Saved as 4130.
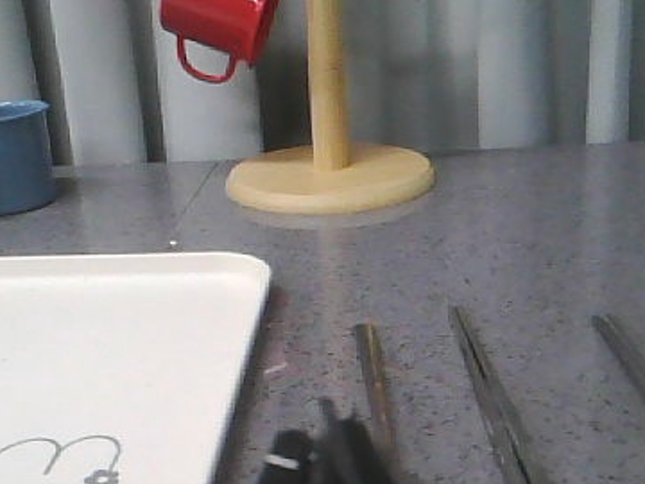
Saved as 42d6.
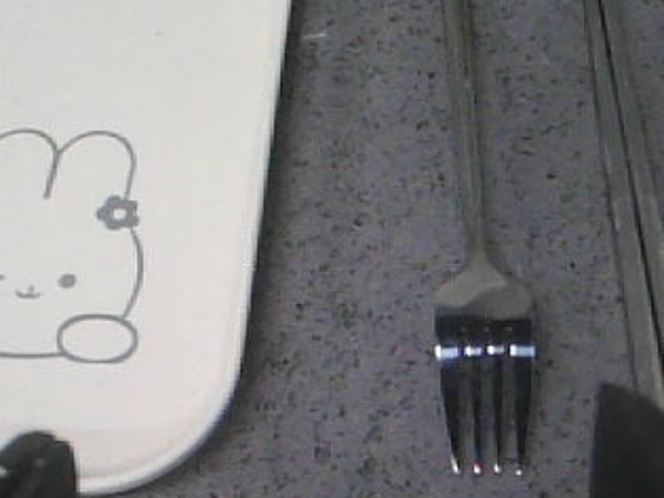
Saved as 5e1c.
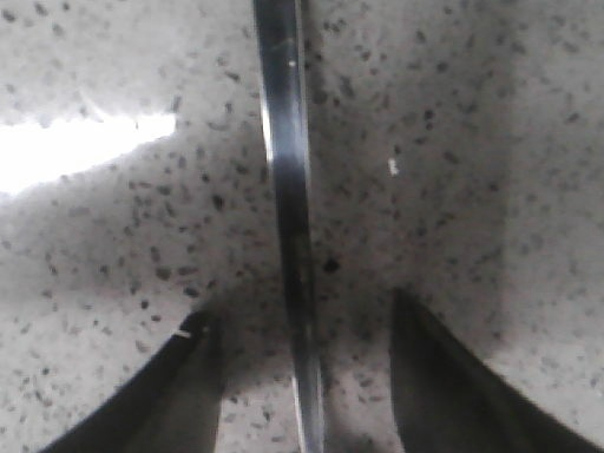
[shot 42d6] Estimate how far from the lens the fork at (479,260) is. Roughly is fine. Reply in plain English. Roughly 0.27 m from the viewpoint.
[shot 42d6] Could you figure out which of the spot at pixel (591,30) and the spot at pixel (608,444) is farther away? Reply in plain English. The more distant is the spot at pixel (591,30).
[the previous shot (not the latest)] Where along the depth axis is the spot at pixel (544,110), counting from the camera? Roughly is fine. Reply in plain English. Roughly 0.30 m from the viewpoint.
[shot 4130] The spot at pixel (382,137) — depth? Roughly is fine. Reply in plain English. 0.72 m or so.
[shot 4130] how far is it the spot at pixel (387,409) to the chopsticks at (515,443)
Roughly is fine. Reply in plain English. They're about 0.05 m apart.
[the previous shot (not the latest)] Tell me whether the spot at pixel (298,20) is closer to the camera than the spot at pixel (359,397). No.
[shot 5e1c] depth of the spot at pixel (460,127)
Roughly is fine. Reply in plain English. About 0.11 m from the camera.
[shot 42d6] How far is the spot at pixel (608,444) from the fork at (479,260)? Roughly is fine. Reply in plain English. About 0.16 m, straight-line.
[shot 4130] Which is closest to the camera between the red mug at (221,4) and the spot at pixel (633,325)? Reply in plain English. The spot at pixel (633,325), it seems.
